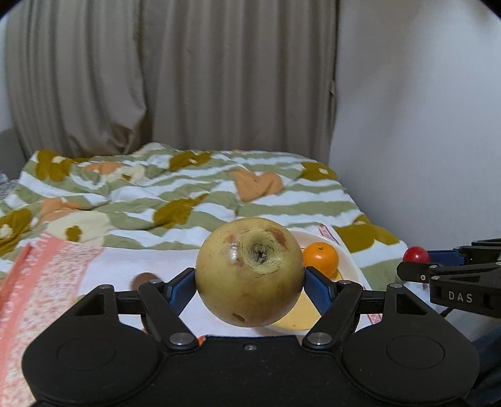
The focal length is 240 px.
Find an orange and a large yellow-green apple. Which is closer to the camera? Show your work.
Orange: at (319, 255), depth ≈ 33.2 cm
Large yellow-green apple: at (249, 271), depth ≈ 11.7 cm
Comparison: 11.7 < 33.2
Answer: large yellow-green apple
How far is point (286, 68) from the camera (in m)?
1.159
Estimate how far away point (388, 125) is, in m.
0.805
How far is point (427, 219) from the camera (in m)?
0.658
